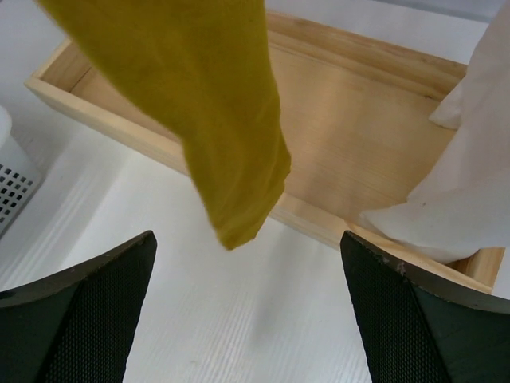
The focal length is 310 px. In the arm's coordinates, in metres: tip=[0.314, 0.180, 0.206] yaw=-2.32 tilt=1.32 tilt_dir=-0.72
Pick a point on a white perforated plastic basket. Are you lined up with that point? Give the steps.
White perforated plastic basket: pixel (20, 175)
Spot straight below the gripper: (271, 293)
Gap right in the picture ≈ -0.287 m
Gap up in the picture ≈ 0.128 m
Picture right, in the arm's axes = (cos(yaw), sin(yaw)) = (cos(-2.32), sin(-2.32)) = (-0.681, -0.732)
Picture up, in the arm's axes = (-sin(yaw), cos(yaw)) = (0.732, -0.681)
Move = gap right × picture right + gap up × picture up = -0.287 × (-0.681, -0.732) + 0.128 × (0.732, -0.681) = (0.289, 0.123) m
Goal = tip + move = (0.314, 0.180) + (0.289, 0.123) = (0.603, 0.303) m
Distance to move = √(0.289² + 0.123²) = 0.314 m
Lined up (within 0.02 m)? 0.314 ≥ 0.02, so no
